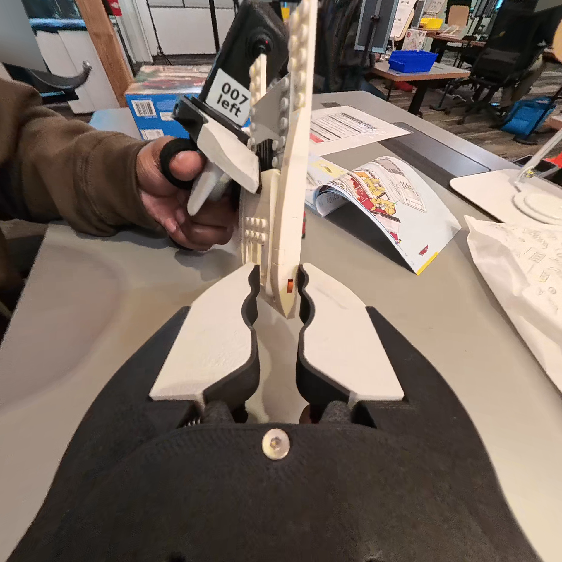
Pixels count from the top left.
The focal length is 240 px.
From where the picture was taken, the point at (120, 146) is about 236 mm away.
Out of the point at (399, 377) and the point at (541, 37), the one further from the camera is the point at (541, 37).
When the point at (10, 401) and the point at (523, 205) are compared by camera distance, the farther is the point at (523, 205).
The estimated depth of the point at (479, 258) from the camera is 265 mm.
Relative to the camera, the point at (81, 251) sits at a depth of 272 mm.
